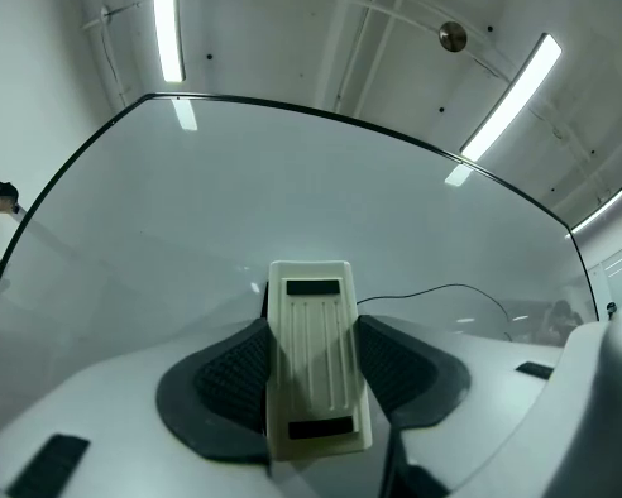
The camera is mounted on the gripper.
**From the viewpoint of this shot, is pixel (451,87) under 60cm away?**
no

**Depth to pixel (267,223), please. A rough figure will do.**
That's 17cm.

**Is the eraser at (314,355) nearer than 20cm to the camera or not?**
yes

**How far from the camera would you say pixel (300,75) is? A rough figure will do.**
Roughly 150cm from the viewpoint.

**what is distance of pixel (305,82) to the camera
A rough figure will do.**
Maybe 157cm.

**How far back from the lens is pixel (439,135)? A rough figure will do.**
It's 194cm away.

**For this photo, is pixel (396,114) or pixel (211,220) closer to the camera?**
Going with pixel (211,220).

